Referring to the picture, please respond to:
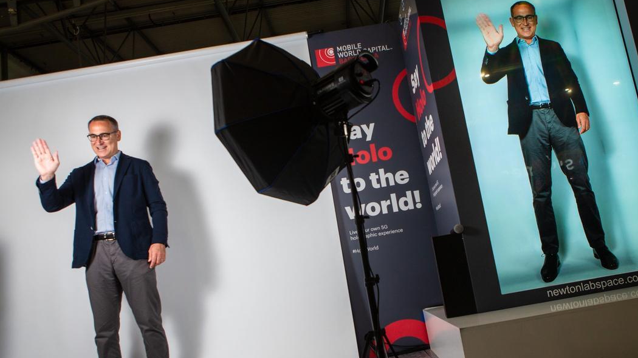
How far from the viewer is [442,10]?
2.57 metres

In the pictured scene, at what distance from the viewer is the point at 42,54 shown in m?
6.95

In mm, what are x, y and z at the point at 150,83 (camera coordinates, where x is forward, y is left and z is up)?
(3352, 1248, 712)

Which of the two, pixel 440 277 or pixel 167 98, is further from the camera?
pixel 167 98

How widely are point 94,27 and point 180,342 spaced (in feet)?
17.0

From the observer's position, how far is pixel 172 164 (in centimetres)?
323

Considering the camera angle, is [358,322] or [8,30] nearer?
[358,322]

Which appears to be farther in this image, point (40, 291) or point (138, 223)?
point (40, 291)

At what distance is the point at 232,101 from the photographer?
1.67m

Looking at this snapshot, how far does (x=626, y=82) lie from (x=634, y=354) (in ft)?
4.99

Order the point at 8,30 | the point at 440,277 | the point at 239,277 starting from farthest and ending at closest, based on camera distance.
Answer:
the point at 8,30, the point at 239,277, the point at 440,277

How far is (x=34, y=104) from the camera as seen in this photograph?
3.36 metres

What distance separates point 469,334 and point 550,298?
26.7 inches

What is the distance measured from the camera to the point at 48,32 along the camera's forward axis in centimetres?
608

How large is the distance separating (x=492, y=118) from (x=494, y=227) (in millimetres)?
612

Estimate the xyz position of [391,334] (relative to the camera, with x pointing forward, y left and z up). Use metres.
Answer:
(3.07, -0.51, -1.10)

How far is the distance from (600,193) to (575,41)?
0.89 m

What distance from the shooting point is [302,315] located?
3.03 meters

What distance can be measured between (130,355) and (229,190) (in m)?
1.29

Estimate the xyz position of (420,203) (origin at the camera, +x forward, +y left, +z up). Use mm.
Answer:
(3251, -757, -183)

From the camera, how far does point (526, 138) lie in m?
2.41

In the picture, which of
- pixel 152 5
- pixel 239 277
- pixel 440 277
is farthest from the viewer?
pixel 152 5

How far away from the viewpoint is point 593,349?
6.06ft
